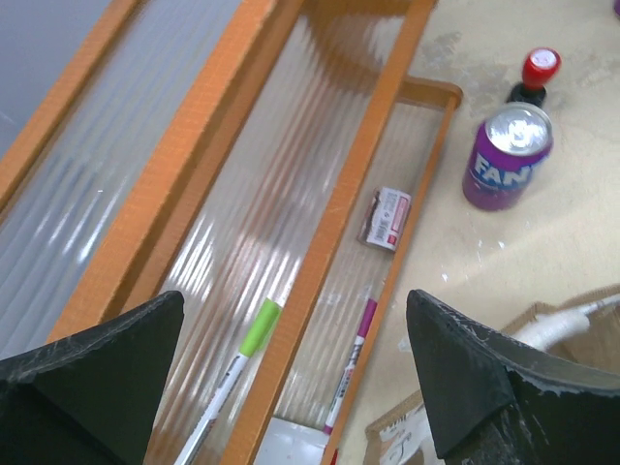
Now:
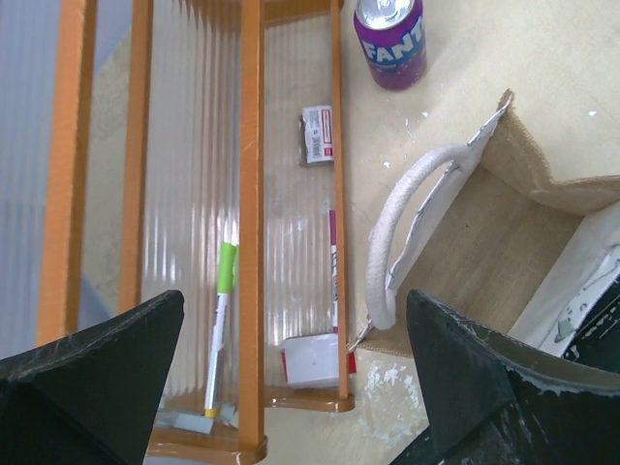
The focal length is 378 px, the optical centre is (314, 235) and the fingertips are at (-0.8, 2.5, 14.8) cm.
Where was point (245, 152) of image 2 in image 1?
[329, 215]
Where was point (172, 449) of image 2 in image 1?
out of view
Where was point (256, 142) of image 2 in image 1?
[345, 210]
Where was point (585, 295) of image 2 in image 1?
out of view
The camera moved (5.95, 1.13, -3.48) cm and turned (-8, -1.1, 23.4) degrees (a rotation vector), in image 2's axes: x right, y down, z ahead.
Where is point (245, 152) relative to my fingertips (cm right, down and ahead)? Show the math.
Same point in image 1: (329, 215)
Lens distortion: small
Corrected for the turn = (329, 215) rotated by (8, 1.1, -23.4) degrees = (316, 157)
Shift in x = 316 − 245 = 71 px
Pixels from centre = 316 − 314 = 2 px
Depth = (focal length × move right − pixels from centre × move ahead) ÷ shift = (378 × 5.95 − 2 × (-3.48)) ÷ 71 = (2249.1 − (-6.96)) ÷ 71 = 2256.06 ÷ 71 = 31.8 cm
Right of the camera = (x − centre x) × depth ÷ focal length = (245 − 314) × 31.8 ÷ 378 = -5.8 cm
Down from the camera = (y − centre y) × depth ÷ focal length = (152 − 235) × 31.8 ÷ 378 = -7.0 cm
From the fingertips = (right, down, depth) − fingertips = (-5.8, -7.0, 31.8) − (-0.8, 2.5, 14.8) = (-5.0, -9.5, 17.0) cm
Would closing now pinch that exact spot? no
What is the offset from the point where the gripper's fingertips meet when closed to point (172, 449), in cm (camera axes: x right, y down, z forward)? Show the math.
Same point in image 1: out of view, so can't triangulate
Depth ≈ 27.5 cm
Right of the camera ≈ -10.5 cm
Down from the camera ≈ 15.8 cm
From the fingertips = (right, down, depth) − fingertips = (-10.5, 15.8, 27.5) − (-0.8, 2.5, 14.8) = (-9.7, 13.3, 12.7) cm
Would closing now pinch that exact spot? no
